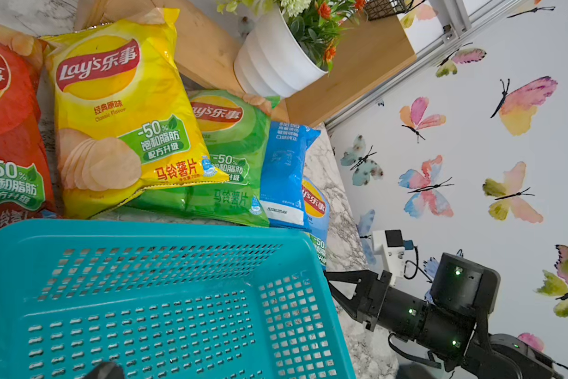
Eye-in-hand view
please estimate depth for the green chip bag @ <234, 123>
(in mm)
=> About 383 millimeters from the camera.
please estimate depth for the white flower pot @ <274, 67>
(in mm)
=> About 450 millimeters from the camera.
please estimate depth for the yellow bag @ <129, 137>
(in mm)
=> About 284 millimeters from the camera.
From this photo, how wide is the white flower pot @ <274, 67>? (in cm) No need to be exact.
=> My estimate is 11 centimeters.
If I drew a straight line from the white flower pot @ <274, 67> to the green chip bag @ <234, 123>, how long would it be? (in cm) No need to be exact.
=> Straight line: 12 centimeters.
